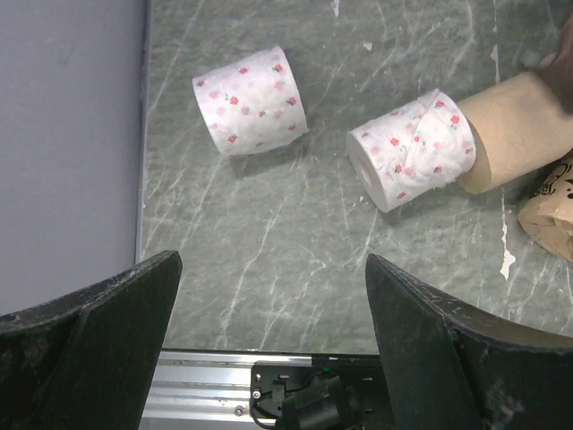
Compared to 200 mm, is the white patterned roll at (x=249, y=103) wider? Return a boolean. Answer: False
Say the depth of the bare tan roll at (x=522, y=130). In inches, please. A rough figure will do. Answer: 15 in, roughly.
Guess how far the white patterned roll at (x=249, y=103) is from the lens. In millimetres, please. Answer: Maybe 402 mm.
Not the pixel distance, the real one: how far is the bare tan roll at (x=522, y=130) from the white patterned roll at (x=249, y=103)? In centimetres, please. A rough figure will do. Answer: Somewhere around 30 cm.
